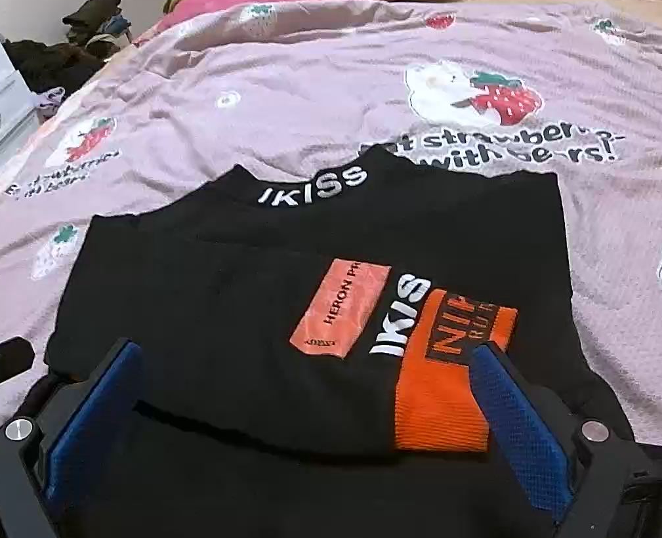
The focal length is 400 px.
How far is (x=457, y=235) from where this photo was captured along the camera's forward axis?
25.8 cm

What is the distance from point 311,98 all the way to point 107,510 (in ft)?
1.461

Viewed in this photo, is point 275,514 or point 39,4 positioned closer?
point 275,514

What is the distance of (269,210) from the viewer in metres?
0.323

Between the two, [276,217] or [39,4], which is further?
[39,4]

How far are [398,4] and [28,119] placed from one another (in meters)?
1.536

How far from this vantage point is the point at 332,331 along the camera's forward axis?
0.772 feet

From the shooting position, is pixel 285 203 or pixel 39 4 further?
pixel 39 4

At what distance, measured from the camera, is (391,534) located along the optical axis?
15.7cm

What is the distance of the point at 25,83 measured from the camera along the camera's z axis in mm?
1220

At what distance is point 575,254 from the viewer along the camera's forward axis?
239mm

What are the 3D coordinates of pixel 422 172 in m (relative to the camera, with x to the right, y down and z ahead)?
(0.073, -0.076, 0.307)

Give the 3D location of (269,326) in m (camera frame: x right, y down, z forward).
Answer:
(-0.038, 0.036, 0.249)

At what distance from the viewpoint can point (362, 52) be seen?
1.628 feet

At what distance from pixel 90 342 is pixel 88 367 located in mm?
23

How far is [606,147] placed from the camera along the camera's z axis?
28.2cm

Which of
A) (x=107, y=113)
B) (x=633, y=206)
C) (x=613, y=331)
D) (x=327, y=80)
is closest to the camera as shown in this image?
(x=613, y=331)

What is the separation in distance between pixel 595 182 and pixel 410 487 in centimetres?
25.7

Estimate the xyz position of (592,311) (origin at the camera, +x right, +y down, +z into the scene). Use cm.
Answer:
(16.1, 2.9, 21.0)

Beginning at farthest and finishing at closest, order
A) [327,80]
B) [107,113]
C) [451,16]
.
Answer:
[107,113] > [451,16] > [327,80]

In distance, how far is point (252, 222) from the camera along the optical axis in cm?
31.5

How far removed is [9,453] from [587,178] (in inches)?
14.19

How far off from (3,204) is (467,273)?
0.659m
